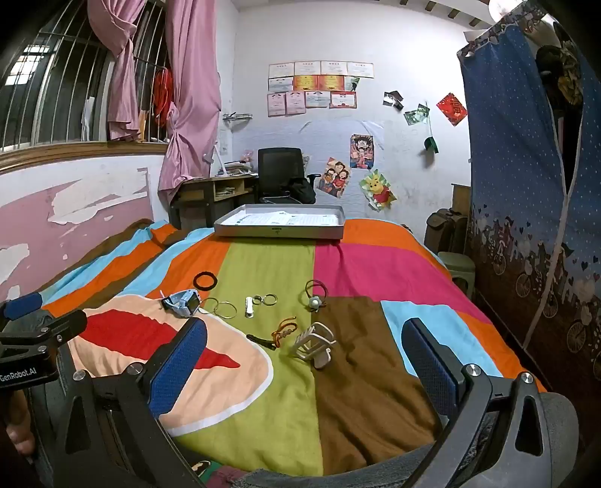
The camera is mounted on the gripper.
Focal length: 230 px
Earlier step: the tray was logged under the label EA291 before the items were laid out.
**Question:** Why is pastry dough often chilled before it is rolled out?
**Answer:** To keep the fat firm

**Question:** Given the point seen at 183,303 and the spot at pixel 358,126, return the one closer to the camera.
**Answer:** The point seen at 183,303

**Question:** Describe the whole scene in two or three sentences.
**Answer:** A bedroom is seen from a bed with a colourful patchwork cover, where small accessories and a shallow tray are laid out. Behind the bed are a desk and a black chair, with certificates and pictures on the white wall. Curtains hang by a barred window on the left, and a patterned blue fabric cover stands on the right.

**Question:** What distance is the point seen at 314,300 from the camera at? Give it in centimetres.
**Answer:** 43.8 centimeters

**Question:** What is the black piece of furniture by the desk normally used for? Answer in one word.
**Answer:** Sitting

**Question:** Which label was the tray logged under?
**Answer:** Label EA291

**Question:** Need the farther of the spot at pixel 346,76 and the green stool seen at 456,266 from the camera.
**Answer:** The spot at pixel 346,76

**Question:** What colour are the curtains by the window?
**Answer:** The curtains by the window are pink.

